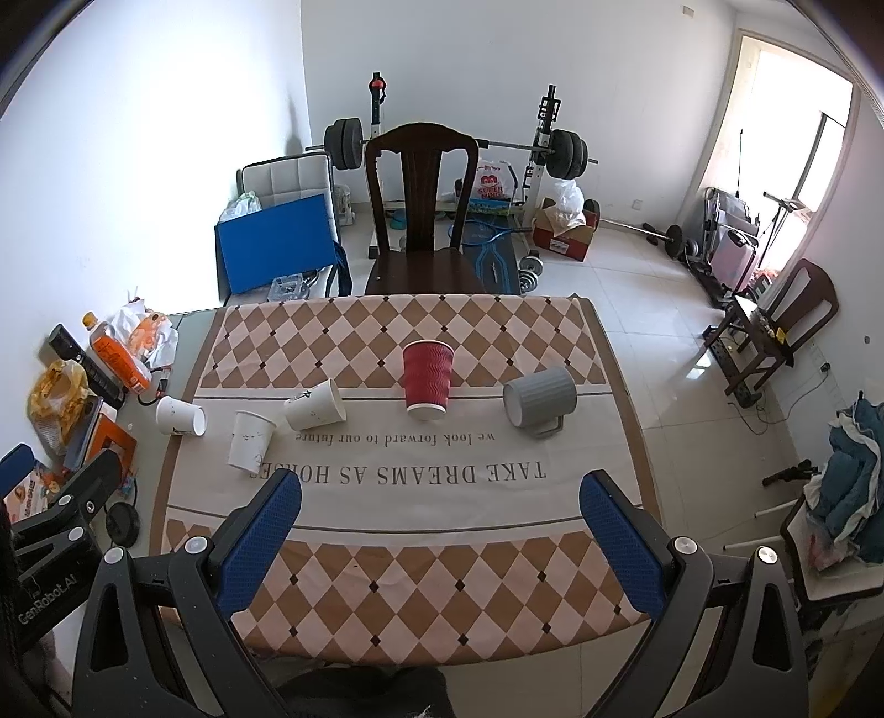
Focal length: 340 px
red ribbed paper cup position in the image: (427, 377)
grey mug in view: yes
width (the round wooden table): round wooden table not found
